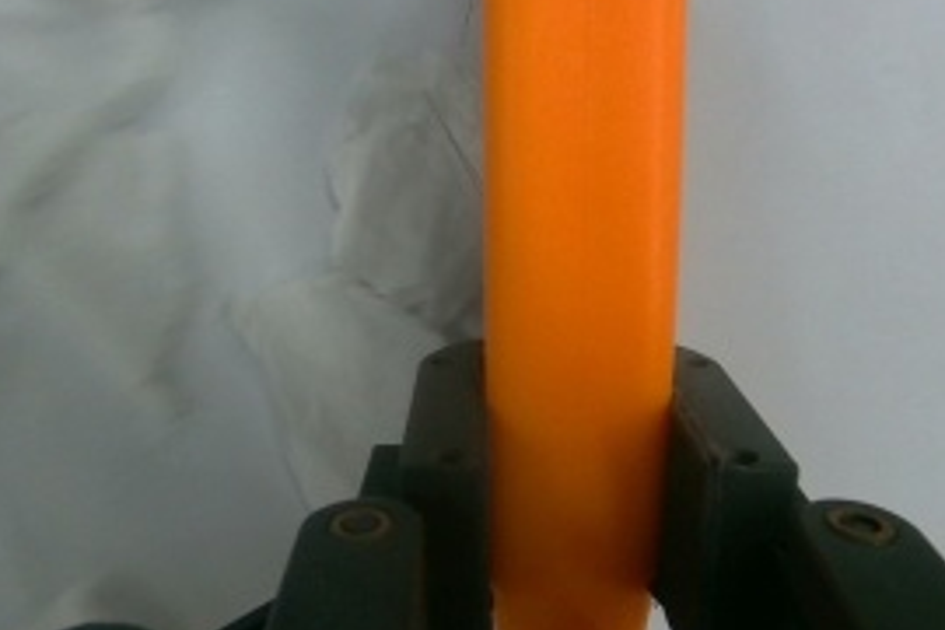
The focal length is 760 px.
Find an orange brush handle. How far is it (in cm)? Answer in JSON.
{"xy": [586, 1], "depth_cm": 7.8}
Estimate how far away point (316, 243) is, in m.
0.15
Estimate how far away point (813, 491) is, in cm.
17.0
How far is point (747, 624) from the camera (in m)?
0.08
